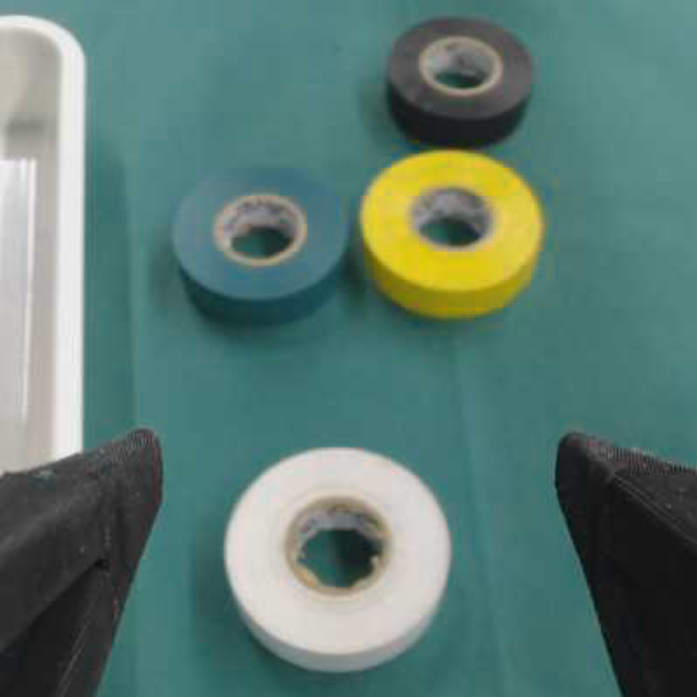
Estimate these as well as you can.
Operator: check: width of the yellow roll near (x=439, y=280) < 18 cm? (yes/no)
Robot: yes
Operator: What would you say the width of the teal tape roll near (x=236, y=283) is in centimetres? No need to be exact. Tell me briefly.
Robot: Around 7 cm, I'd say.
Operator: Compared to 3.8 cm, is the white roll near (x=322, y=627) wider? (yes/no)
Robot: yes
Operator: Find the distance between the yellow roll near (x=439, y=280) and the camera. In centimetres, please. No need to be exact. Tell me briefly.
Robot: Approximately 45 cm.
